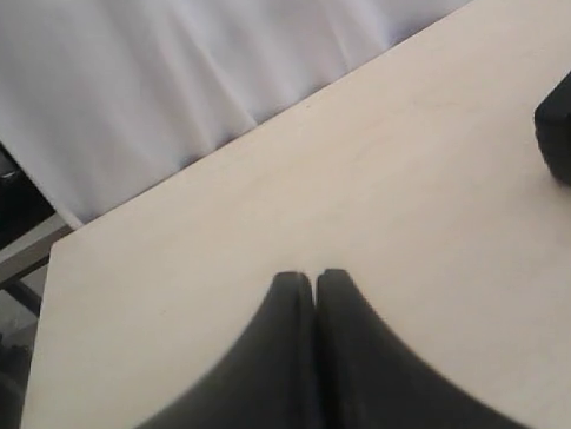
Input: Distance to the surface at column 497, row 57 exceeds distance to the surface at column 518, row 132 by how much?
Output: Around 10.7 centimetres
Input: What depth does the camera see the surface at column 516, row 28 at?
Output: Around 59.1 centimetres
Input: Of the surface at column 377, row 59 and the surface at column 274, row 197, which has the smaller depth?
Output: The surface at column 274, row 197
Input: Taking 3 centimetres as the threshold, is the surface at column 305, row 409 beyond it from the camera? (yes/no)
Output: Yes
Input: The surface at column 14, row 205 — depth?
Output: Around 78.5 centimetres
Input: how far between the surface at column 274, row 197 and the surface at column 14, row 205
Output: Around 41.5 centimetres
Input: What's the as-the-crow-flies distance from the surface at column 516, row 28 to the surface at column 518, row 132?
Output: Around 19.2 centimetres
